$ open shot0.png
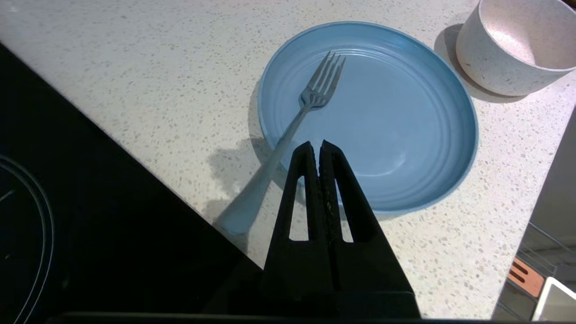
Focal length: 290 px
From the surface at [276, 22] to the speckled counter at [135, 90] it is 16.4 cm.
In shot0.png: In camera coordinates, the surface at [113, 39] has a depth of 27.6 cm.
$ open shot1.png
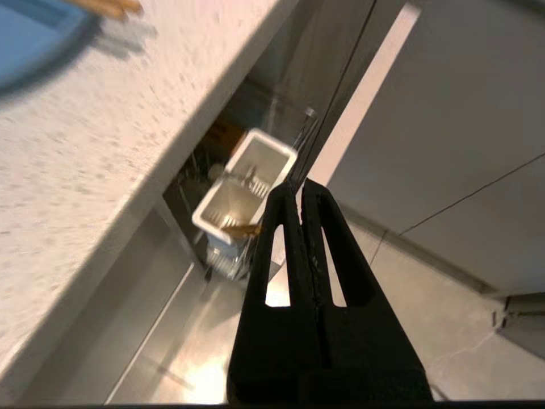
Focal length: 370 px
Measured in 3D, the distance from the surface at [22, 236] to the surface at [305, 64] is 50.8 cm.
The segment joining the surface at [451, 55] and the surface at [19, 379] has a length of 55.4 cm.
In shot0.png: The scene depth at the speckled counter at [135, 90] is 25.8 cm.
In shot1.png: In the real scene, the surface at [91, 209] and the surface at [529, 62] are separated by 50.6 cm, point to point.
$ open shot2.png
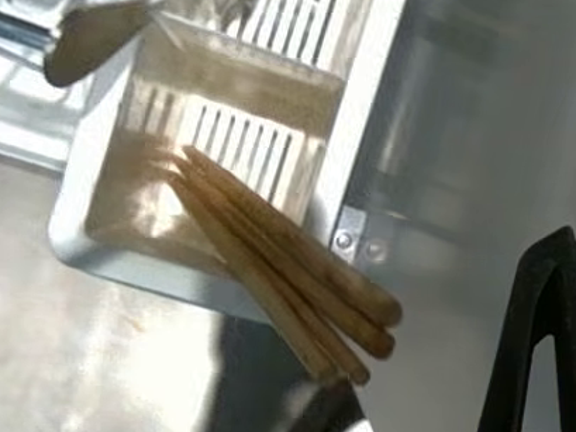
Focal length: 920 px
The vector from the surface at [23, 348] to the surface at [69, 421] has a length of 7.5 cm.
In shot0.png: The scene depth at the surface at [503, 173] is 27.8 cm.
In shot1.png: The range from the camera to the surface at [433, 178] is 72.6 cm.
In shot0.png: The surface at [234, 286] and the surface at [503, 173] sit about 26.8 cm from each other.
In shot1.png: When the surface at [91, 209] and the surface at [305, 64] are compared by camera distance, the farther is the surface at [305, 64].
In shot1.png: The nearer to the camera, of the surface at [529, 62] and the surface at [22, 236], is the surface at [22, 236].
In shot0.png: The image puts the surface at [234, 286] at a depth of 20.8 cm.
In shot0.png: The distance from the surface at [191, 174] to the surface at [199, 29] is 15.7 cm.
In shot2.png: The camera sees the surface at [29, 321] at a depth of 85.4 cm.
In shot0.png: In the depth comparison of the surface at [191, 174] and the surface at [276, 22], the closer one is the surface at [191, 174].
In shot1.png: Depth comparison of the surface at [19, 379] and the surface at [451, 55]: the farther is the surface at [451, 55].
